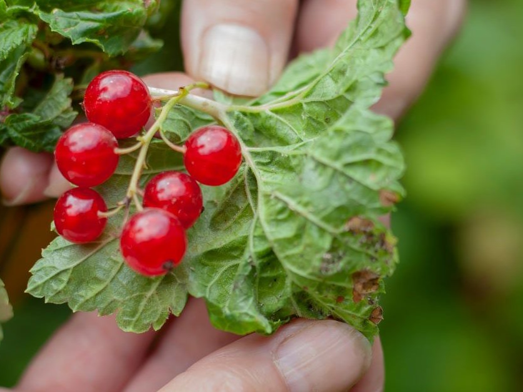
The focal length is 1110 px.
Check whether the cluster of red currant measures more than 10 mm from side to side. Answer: yes
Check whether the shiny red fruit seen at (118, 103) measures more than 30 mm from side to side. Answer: no
